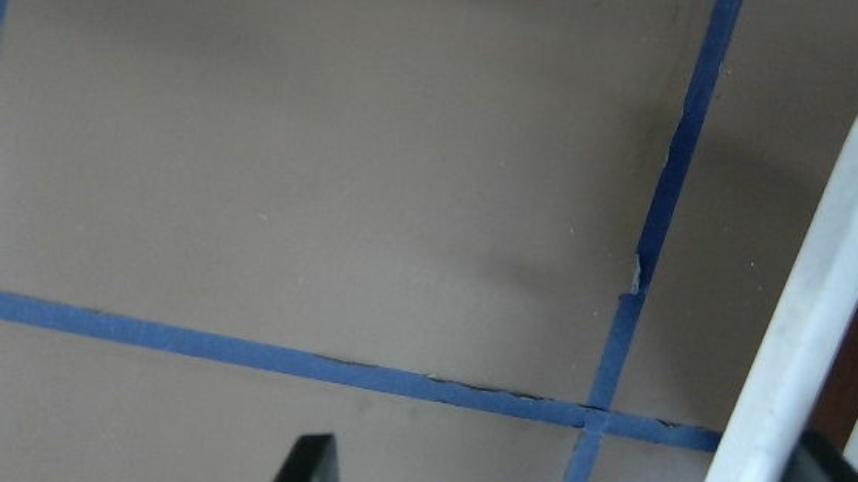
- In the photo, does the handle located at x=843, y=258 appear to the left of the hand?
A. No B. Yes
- A.
